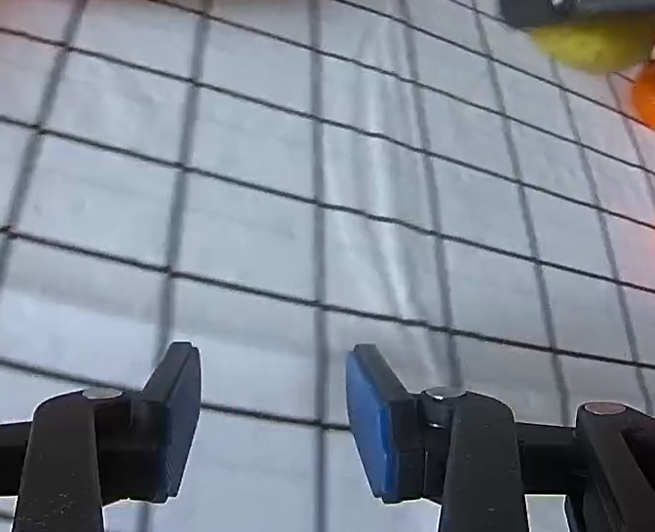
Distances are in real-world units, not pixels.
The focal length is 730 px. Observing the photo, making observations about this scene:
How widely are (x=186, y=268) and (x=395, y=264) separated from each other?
0.074m

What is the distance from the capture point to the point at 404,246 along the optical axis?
253mm

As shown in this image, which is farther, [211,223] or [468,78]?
[468,78]

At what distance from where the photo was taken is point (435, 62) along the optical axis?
0.320 metres

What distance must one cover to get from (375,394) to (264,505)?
0.081 metres

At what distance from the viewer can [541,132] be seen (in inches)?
12.99

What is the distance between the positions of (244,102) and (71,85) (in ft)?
0.203

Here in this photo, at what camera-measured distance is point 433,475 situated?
0.347 feet

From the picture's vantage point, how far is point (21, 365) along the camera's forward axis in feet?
0.566

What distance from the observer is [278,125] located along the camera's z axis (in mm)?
255

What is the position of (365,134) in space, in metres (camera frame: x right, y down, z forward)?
(0.014, -0.049, 0.273)

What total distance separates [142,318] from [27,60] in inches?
3.88

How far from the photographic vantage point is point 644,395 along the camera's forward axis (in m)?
0.271

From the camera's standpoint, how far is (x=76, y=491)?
7.6 cm

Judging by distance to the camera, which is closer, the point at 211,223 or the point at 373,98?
the point at 211,223

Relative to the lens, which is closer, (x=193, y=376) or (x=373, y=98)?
(x=193, y=376)

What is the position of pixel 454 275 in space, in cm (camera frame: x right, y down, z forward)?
(4.5, 0.4, 25.6)

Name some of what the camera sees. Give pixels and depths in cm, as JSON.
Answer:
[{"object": "white checked cloth", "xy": [168, 147], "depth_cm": 22.9}]
